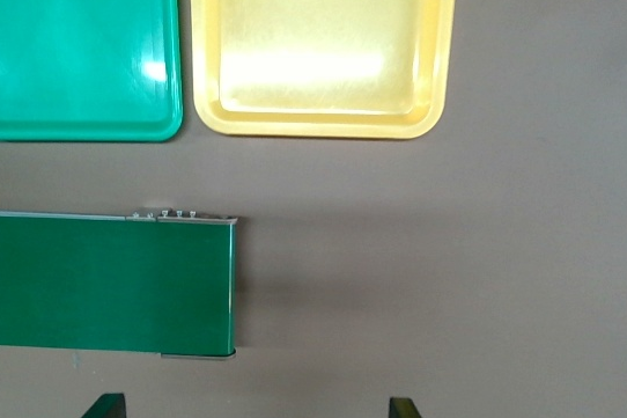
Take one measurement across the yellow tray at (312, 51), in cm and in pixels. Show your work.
True size ≈ 26.6 cm
Edge pixels: (193, 52), (448, 52)
Size in the image = 448 - 193 = 255 px
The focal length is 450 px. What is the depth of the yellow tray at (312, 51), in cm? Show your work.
Distance from the camera = focal length · true size / size in the image = 450 · 26.6 / 255 = 46.9 cm
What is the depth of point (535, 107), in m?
0.497
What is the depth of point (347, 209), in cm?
52.7
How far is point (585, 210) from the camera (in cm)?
52.4
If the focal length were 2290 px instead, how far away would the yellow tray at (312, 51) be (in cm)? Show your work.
Distance from the camera = focal length · true size / size in the image = 2290 · 26.6 / 255 = 238.9 cm
